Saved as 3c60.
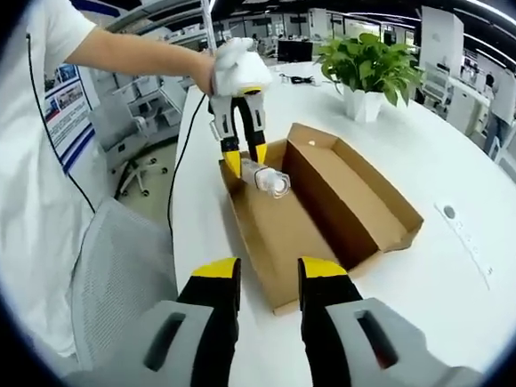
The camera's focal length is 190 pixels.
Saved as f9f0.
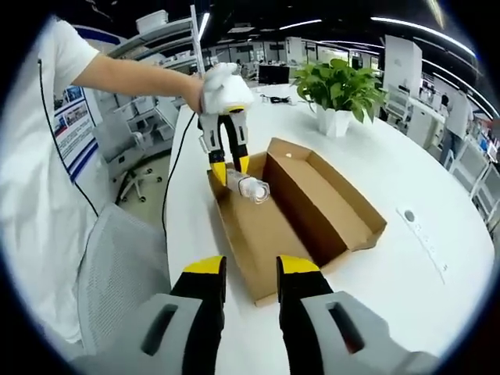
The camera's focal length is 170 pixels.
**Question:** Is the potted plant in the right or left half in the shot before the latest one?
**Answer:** right

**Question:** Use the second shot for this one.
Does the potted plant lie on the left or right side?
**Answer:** right

